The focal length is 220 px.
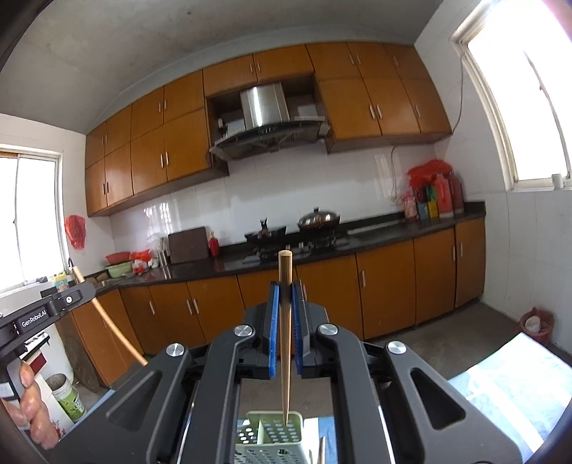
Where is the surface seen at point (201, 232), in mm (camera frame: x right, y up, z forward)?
(-770, -10, 1929)

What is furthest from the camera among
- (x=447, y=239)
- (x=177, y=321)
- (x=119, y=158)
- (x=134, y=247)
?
(x=134, y=247)

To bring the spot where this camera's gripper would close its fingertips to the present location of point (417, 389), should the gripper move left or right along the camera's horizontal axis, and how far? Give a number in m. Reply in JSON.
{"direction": "right", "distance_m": 0.043}

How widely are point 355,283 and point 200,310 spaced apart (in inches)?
42.64

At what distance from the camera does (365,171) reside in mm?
1831

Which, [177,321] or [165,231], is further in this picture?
[165,231]

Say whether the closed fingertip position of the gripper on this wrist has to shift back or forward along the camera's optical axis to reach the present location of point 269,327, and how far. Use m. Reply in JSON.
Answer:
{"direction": "back", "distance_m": 0.046}

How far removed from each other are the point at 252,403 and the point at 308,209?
1.561m

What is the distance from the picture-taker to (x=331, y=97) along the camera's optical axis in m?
1.434

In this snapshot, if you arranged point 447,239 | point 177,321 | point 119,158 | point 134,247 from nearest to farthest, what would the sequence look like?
1. point 447,239
2. point 177,321
3. point 119,158
4. point 134,247

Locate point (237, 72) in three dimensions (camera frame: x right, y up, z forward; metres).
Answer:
(-0.396, 1.319, 1.455)

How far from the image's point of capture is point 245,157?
1.880m

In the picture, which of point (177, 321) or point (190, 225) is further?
point (190, 225)

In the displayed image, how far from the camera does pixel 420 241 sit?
4.206ft

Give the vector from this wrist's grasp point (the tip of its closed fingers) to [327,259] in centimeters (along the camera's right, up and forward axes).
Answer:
(25.5, -13.5, 121.0)

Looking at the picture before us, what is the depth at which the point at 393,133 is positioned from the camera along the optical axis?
1432 millimetres

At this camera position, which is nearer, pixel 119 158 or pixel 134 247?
pixel 119 158

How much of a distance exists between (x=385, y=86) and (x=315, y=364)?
1985mm

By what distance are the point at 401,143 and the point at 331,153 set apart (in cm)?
67.5

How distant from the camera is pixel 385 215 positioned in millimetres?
1834

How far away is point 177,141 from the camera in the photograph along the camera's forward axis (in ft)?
5.048

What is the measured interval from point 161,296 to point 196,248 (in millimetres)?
597

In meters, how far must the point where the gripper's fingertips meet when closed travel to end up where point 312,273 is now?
1.255

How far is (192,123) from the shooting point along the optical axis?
151.8 centimetres

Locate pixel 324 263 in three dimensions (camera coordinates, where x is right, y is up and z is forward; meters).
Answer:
(0.239, -0.196, 1.342)

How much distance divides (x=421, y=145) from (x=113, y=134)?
3108mm

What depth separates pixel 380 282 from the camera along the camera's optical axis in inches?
52.33
